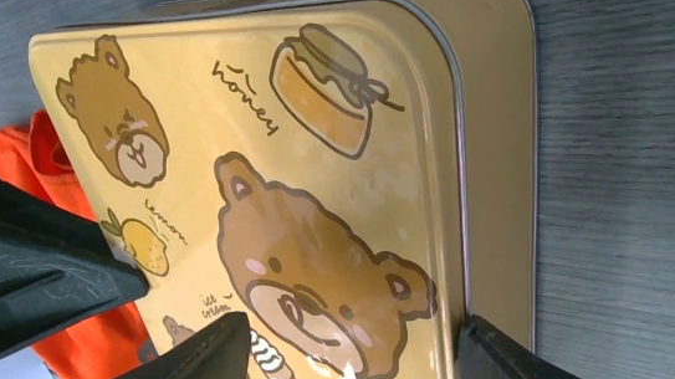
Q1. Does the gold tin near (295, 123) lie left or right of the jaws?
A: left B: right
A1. A

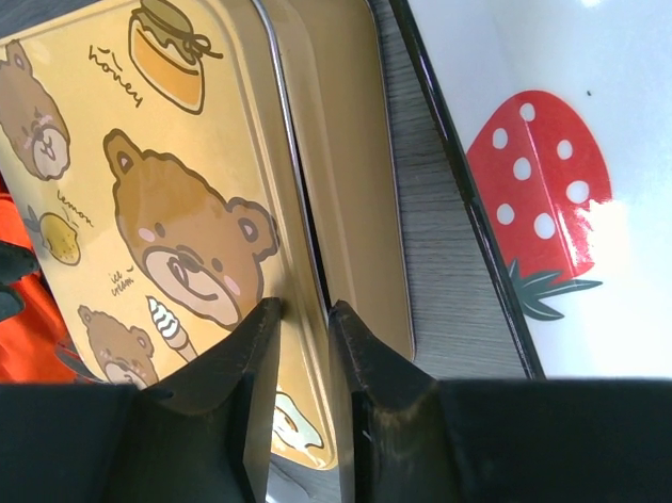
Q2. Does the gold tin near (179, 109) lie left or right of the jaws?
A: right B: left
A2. B

